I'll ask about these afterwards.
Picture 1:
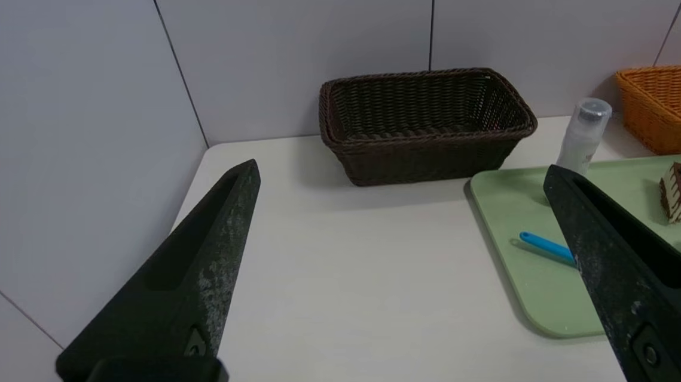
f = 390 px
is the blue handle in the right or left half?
Right

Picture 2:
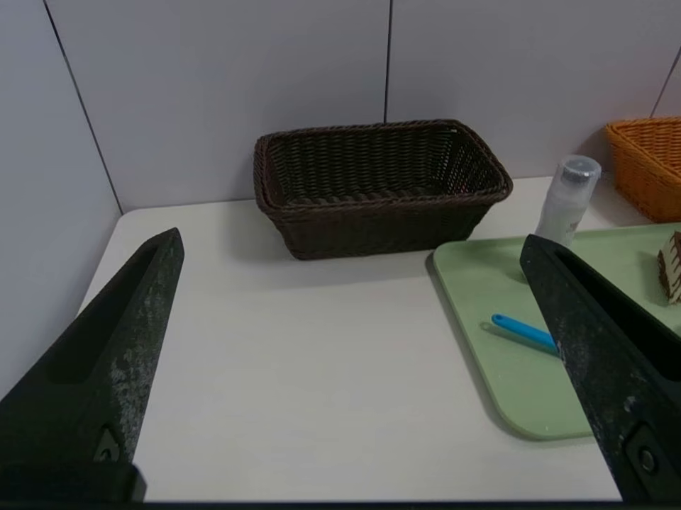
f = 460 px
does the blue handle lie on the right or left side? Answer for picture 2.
Right

